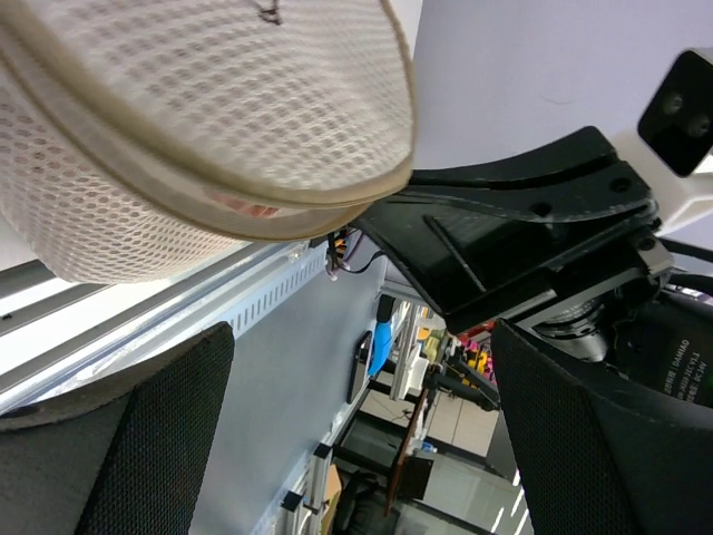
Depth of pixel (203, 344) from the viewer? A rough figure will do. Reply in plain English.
Maybe 12 cm.
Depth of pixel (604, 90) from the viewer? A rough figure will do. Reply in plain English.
Maybe 68 cm.
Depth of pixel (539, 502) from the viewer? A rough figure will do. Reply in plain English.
Maybe 11 cm.
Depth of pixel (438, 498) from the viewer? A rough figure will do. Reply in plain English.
Maybe 416 cm.
